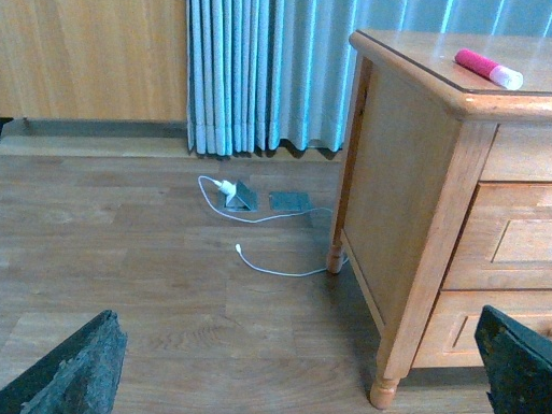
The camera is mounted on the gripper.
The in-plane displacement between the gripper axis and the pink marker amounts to 0.229 m to the right and 0.001 m up.
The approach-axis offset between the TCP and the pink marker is 0.355 m.
